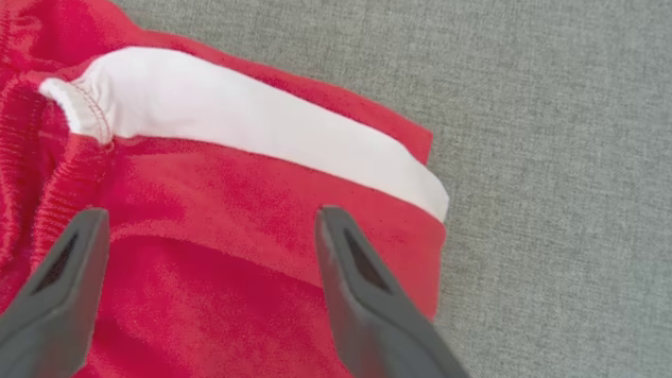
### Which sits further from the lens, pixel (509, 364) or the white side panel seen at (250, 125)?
pixel (509, 364)

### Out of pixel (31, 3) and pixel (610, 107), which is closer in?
pixel (31, 3)

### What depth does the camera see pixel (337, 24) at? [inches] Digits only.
7.4

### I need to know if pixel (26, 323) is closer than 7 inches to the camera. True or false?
true

